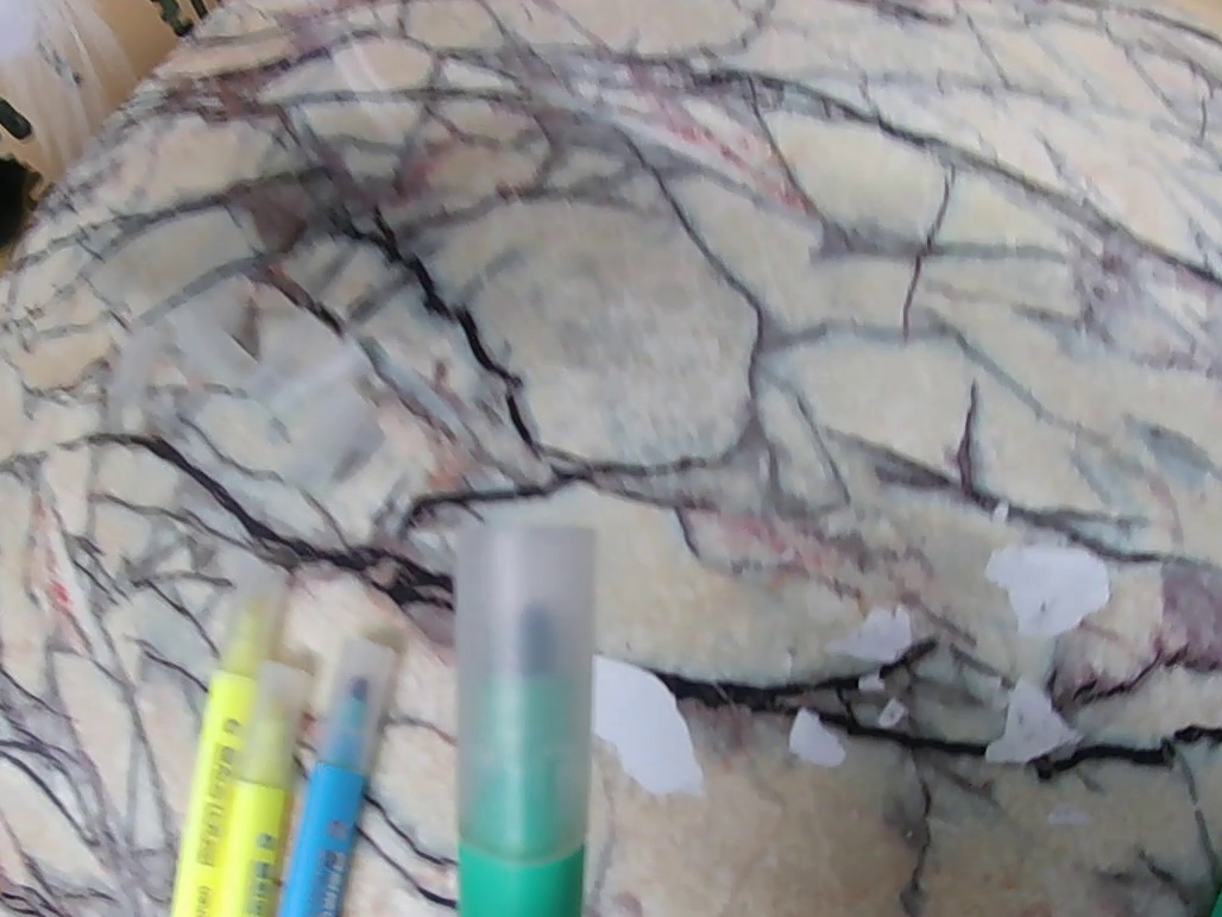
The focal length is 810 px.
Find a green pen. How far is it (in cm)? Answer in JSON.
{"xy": [522, 583], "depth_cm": 8.2}
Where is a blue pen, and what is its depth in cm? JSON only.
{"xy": [321, 853], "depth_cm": 19.5}
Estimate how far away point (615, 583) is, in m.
0.208
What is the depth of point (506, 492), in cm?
22.7
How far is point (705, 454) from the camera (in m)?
0.212
